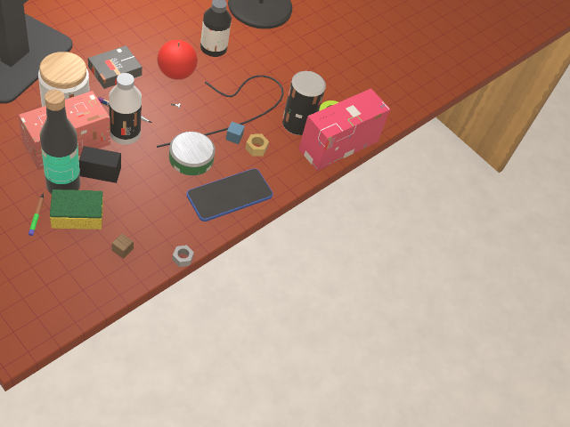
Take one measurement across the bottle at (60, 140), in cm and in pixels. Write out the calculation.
Real span ≈ 5.7 cm
Endpoints: (41, 142), (76, 139)
Apparent span = √((76 - 41)² + (142 - 139)²) = 35 px
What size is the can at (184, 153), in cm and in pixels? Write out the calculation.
Real span ≈ 8.2 cm
Endpoints: (169, 153), (214, 153)
Apparent span = 214 - 169 = 45 px
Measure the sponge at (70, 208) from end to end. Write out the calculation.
Real span ≈ 8.7 cm
Endpoints: (50, 208), (102, 210)
Apparent span = √((102 - 50)² + (210 - 208)²) = 52 px
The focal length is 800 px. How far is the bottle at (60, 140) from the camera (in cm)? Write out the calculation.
Distance from the camera = focal length × real span / apparent span = 800 × 5.7 / 35 = 130.3 cm
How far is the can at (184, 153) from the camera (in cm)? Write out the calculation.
Distance from the camera = focal length × real span / apparent span = 800 × 8.2 / 45 = 145.8 cm
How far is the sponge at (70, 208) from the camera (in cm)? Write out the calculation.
Distance from the camera = focal length × real span / apparent span = 800 × 8.7 / 52 = 133.8 cm
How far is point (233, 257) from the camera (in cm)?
220.3
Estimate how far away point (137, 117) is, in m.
1.476
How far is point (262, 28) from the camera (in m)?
1.762
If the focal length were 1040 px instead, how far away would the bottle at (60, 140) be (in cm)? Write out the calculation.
Distance from the camera = focal length × real span / apparent span = 1040 × 5.7 / 35 = 169.4 cm
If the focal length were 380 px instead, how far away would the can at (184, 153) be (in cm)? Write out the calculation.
Distance from the camera = focal length × real span / apparent span = 380 × 8.2 / 45 = 69.2 cm
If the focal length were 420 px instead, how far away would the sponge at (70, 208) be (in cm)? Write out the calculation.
Distance from the camera = focal length × real span / apparent span = 420 × 8.7 / 52 = 70.3 cm
